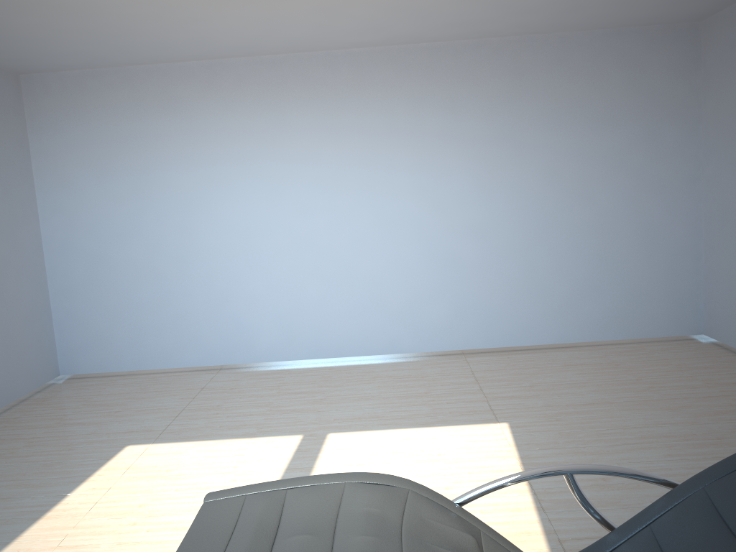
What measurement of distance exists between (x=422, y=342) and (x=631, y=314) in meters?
2.02

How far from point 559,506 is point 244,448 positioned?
205 cm

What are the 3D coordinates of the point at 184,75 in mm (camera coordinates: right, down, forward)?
(-1707, -1861, 5925)

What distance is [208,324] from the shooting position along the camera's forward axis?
622 centimetres

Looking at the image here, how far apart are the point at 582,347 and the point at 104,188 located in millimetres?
4817

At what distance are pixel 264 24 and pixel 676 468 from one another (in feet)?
13.5

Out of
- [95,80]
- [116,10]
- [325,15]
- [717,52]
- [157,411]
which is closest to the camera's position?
[116,10]

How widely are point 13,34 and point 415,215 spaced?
3547mm

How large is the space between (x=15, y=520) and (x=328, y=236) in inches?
138

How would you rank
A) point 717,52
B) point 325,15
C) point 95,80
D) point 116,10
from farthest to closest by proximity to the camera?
1. point 95,80
2. point 717,52
3. point 325,15
4. point 116,10

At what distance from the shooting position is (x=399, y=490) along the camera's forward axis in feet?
6.40

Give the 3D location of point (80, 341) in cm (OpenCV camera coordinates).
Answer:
(-282, 65, 627)

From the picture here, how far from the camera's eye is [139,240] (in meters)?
6.13

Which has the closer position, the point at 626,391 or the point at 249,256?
the point at 626,391

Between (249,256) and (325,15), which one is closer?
(325,15)

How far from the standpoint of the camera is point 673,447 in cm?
373

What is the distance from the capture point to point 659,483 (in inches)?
80.9

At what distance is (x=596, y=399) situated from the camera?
4.63 meters

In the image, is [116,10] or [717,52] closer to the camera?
[116,10]

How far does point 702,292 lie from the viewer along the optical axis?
6.08 meters

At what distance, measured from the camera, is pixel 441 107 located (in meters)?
5.91

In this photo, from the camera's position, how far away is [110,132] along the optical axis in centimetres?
601

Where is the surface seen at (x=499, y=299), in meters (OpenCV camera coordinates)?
(1.27, 0.22, 6.13)
